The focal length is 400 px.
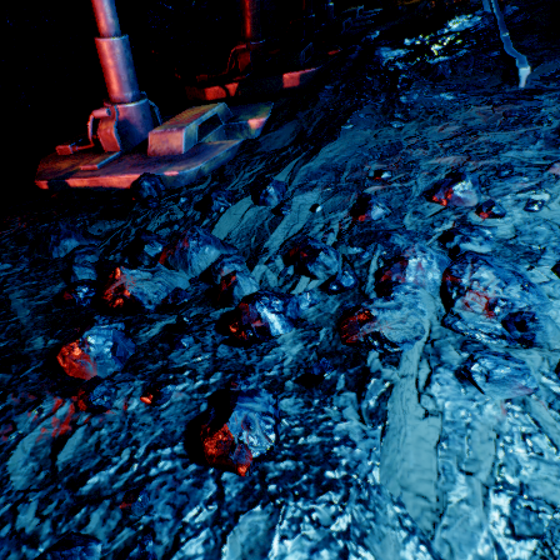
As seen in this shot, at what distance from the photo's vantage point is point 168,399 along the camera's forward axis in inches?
46.4

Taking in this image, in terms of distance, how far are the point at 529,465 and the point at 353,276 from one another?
0.85m

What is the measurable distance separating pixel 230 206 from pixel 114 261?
2.41ft

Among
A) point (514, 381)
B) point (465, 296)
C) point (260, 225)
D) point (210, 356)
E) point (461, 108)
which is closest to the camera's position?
point (514, 381)

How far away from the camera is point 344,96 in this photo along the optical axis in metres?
4.33

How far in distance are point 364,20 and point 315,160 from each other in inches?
292

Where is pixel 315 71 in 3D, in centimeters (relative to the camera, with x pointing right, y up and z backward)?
(41, 248, -501)

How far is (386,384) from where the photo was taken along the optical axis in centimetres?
117

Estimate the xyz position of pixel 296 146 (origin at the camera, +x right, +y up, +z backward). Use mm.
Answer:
(116, 1003, -3127)

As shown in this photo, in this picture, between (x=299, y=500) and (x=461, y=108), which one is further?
(x=461, y=108)

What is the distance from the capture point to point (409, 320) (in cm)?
137

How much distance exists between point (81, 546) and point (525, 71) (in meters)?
4.18

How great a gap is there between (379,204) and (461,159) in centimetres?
76

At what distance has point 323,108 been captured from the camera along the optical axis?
4.10 meters

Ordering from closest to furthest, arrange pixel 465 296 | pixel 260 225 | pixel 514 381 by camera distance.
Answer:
pixel 514 381, pixel 465 296, pixel 260 225

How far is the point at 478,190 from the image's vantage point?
2.04m

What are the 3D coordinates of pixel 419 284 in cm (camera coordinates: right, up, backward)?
(51, -2, -153)

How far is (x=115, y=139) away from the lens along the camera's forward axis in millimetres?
3328

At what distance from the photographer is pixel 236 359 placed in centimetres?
133

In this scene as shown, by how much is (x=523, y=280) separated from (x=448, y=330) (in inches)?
13.5

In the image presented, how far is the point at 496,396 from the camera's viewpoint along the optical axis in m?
1.12

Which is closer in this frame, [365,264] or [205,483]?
[205,483]

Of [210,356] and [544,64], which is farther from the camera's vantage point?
[544,64]
